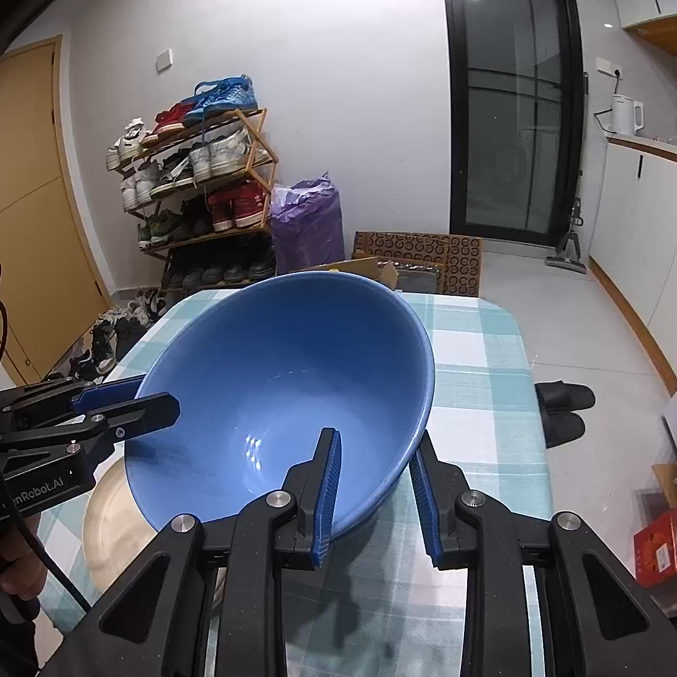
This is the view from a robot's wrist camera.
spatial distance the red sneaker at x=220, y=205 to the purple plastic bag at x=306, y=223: 35.2 cm
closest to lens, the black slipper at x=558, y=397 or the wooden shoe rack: the black slipper
